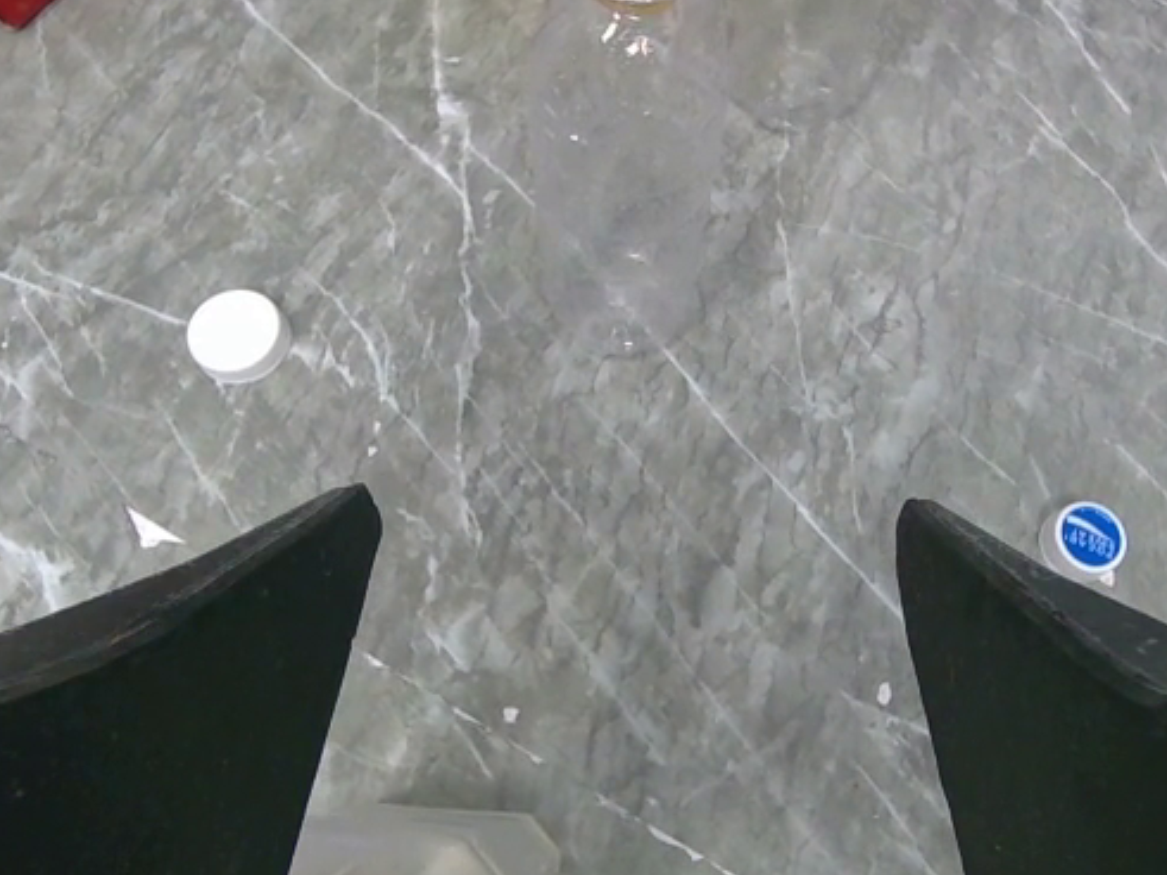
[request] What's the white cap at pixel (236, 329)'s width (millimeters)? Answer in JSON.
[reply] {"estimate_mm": 41}
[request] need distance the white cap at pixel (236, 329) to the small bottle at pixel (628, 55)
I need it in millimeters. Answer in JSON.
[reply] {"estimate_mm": 229}
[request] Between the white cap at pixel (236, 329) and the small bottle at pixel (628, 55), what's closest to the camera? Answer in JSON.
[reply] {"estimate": "small bottle"}
